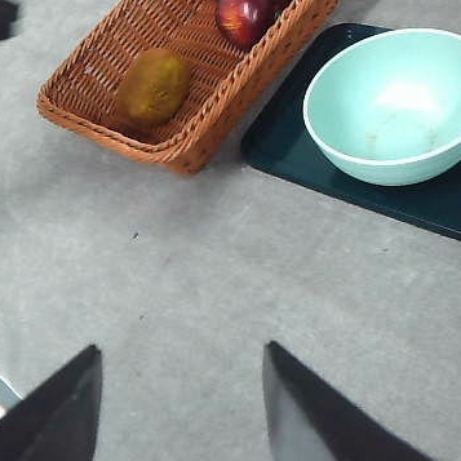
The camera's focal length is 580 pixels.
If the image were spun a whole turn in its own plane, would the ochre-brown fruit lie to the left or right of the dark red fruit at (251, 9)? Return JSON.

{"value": "left"}

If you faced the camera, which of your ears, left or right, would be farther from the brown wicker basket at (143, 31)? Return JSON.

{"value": "left"}

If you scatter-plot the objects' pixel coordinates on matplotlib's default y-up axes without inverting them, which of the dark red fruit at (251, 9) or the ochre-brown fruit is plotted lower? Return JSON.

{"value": "the dark red fruit"}

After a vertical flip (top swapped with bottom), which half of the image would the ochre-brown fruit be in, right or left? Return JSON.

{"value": "left"}

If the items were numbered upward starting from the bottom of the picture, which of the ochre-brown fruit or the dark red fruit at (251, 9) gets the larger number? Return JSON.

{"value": "the dark red fruit"}

